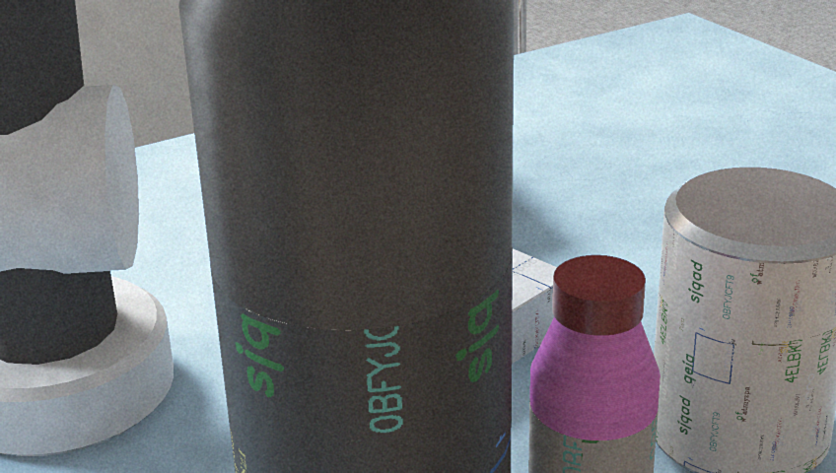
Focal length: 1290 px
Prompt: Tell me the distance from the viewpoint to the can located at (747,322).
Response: Somewhere near 47.7 centimetres.

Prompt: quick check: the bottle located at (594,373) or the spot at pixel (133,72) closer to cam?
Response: Should be the bottle located at (594,373).

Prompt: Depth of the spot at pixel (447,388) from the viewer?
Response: Looks like 35.7 centimetres.

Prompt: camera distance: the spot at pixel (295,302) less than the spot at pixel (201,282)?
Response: Yep

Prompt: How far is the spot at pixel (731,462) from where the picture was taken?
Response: I'd estimate 50.8 centimetres.

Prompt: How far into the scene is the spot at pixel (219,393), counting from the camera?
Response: Estimated at 58.3 centimetres.

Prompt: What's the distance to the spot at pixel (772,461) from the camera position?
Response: That's 50.5 centimetres.

